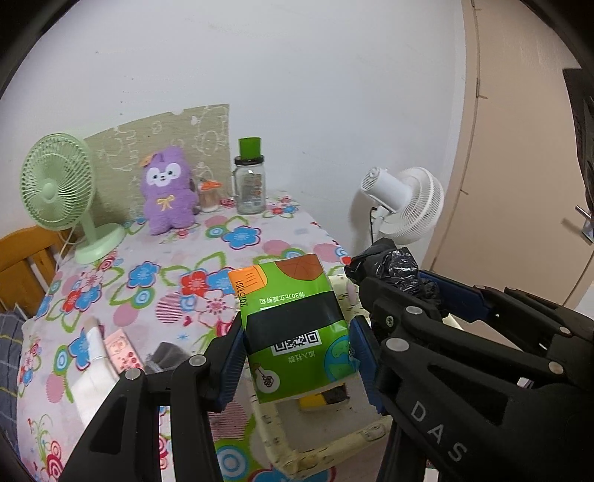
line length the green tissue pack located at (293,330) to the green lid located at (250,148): 47 cm.
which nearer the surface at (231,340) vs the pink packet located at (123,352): The surface at (231,340).
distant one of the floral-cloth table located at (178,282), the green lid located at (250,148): The green lid.
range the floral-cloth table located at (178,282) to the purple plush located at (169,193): 24 cm.
